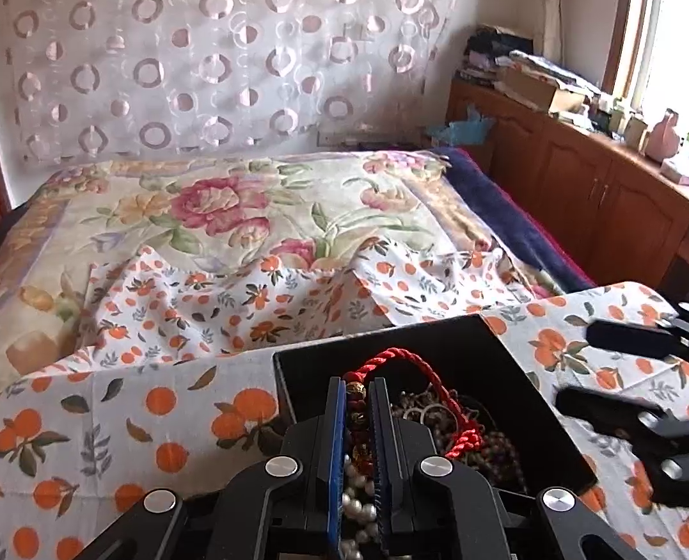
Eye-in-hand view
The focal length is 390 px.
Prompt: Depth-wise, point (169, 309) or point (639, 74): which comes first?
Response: point (169, 309)

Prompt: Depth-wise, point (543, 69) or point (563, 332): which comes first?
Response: point (563, 332)

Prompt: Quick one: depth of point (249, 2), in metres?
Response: 1.45

